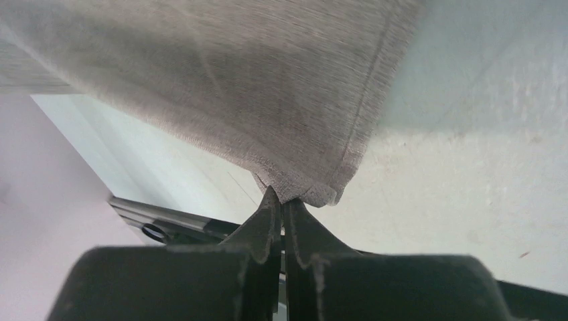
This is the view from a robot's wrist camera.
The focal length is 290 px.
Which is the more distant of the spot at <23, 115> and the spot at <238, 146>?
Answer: The spot at <23, 115>
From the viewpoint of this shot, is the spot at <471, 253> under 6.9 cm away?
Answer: No
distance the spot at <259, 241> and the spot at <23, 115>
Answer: 66.4 cm
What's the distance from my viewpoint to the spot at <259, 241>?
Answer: 8.2 cm
